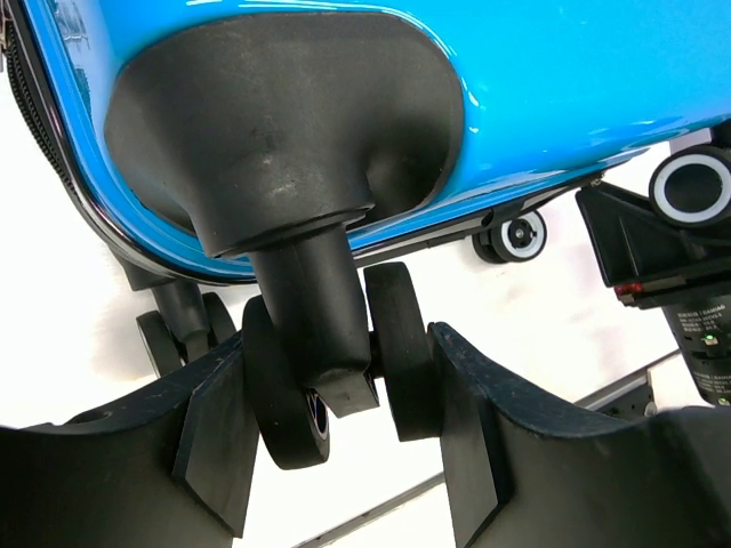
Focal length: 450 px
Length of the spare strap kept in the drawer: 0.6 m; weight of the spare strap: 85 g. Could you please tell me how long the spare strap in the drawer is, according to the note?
The spare strap is noted as 0.6 m long.
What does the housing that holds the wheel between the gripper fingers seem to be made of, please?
It seems to be made of black plastic.
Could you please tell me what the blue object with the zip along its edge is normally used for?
Carrying belongings while travelling
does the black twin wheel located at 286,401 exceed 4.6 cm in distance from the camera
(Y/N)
Y
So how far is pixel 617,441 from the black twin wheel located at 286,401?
I'd say 7.9 cm.
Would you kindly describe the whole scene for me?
A shiny blue suitcase lies above a white surface, with a black twin wheel between the two dark gripper fingers. More wheels can be seen at the left and behind the case. On the right is part of another black device with a round white ring and a label with small print.
